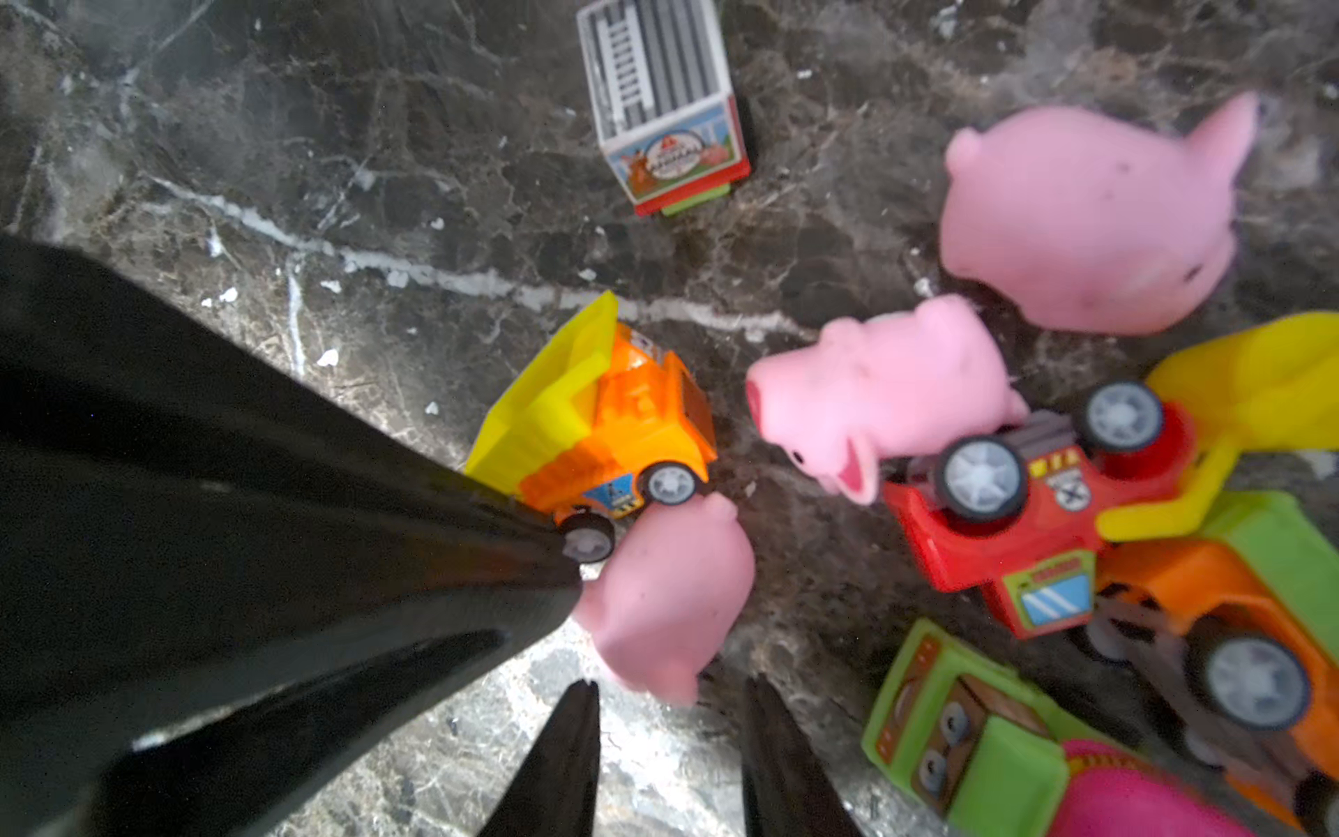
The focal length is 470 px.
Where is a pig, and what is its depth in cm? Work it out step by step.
Position in the image: (664, 590)
Endpoints: (610, 558), (734, 622)
Size in pixels = sqrt((734 - 610)^2 + (622 - 558)^2) = 140 px
Physical size: about 2.9 cm
Depth = focal length * physical size / size in pixels = 470 * 2.9 / 140 = 9.7 cm
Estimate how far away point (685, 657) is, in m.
0.097
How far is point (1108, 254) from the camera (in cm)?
7.8
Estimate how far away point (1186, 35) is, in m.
0.096
